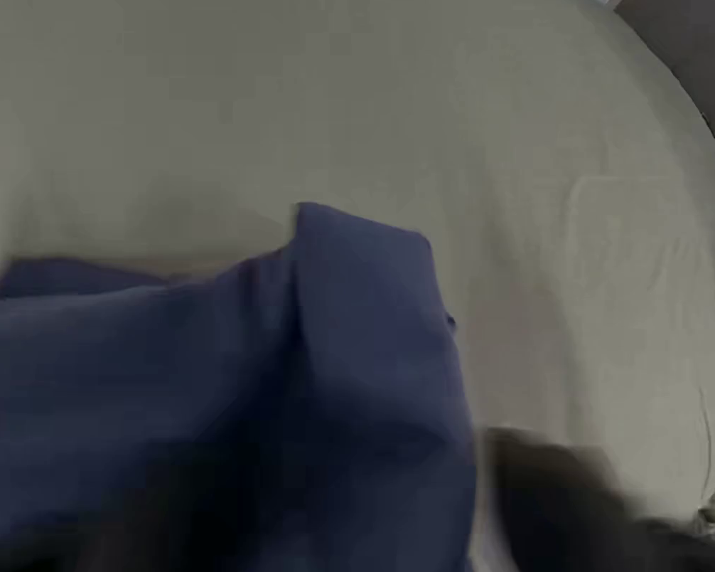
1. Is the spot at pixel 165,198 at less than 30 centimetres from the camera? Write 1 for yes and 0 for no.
1
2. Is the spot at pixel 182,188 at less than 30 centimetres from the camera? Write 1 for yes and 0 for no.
1
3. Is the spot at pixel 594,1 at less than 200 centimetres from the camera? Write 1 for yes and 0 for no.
1
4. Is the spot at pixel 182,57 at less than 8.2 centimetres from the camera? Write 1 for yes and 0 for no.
0
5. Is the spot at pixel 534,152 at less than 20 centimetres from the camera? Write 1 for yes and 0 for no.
0
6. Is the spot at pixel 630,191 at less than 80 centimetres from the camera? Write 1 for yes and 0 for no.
1
